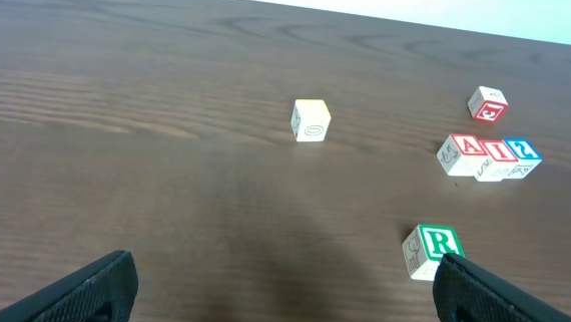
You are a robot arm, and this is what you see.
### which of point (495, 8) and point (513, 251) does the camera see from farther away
Point (495, 8)

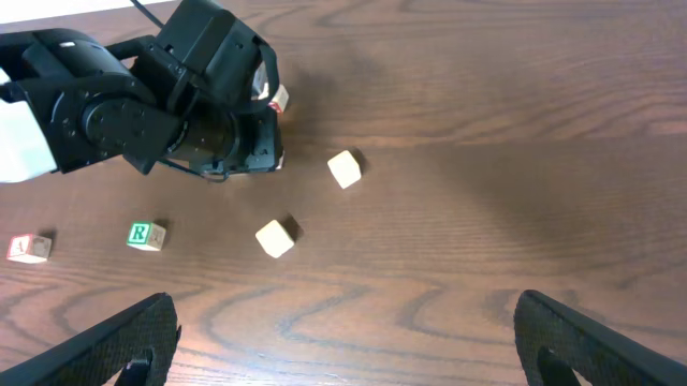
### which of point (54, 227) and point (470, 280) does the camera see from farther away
Point (54, 227)

